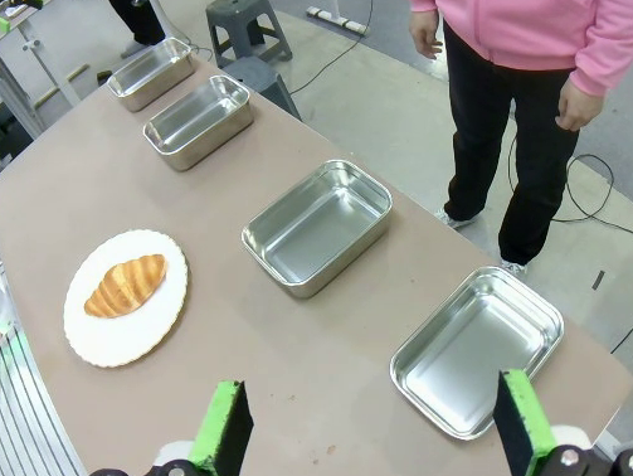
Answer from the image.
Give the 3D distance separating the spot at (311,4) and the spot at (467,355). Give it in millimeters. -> I get 2866 millimeters.
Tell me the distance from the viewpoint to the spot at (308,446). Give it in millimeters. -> Roughly 480 millimeters.
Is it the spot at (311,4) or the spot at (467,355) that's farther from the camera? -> The spot at (311,4) is more distant.
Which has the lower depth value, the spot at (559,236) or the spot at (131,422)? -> the spot at (131,422)
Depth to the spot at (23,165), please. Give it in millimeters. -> 898 millimeters.
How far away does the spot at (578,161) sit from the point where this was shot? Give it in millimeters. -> 1698 millimeters, roughly.
